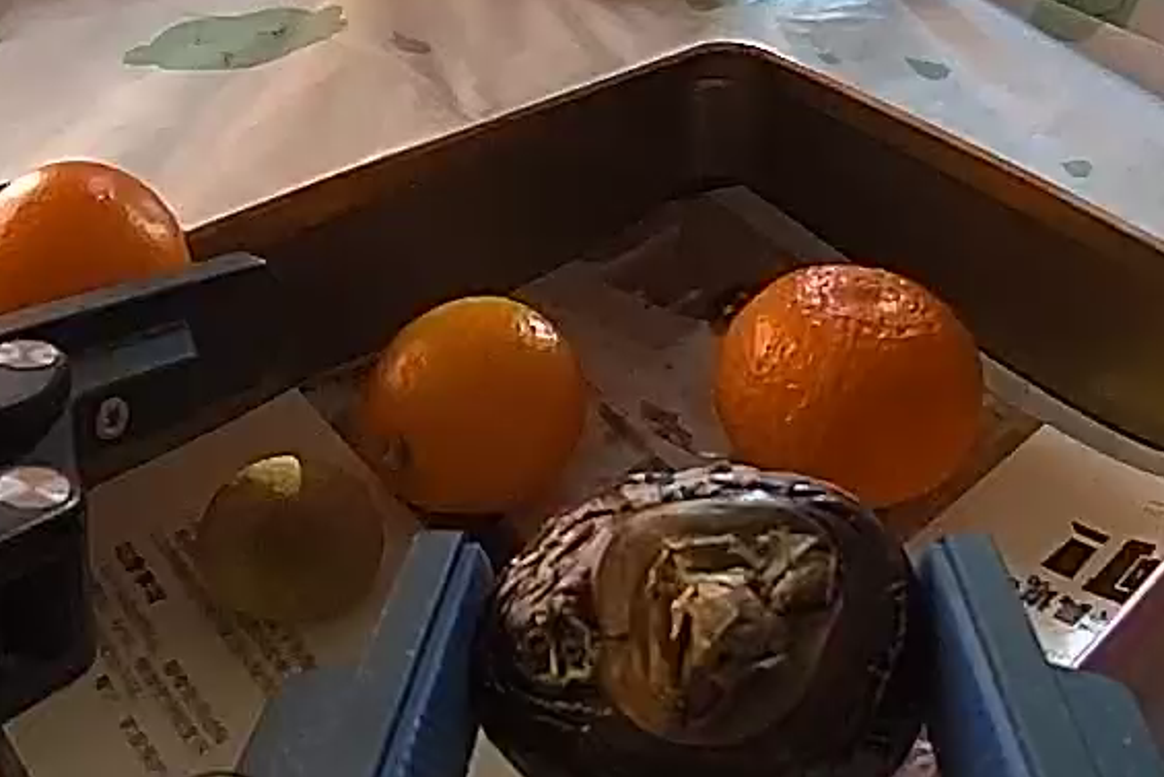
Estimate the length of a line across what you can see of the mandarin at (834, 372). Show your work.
Actual size ~ 4.8 cm
Edge pixels: (721, 331), (990, 430)
Apparent size = sqrt((990 - 721)**2 + (430 - 331)**2) = 287 px
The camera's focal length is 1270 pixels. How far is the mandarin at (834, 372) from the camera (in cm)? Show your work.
Distance = focal length * actual size / apparent size = 1270 * 4.8 / 287 = 21.2 cm
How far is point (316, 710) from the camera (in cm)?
9.0
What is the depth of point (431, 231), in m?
0.239
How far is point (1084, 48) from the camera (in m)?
0.379
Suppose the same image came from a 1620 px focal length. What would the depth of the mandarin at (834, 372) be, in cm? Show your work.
Distance = focal length * actual size / apparent size = 1620 * 4.8 / 287 = 27.1 cm
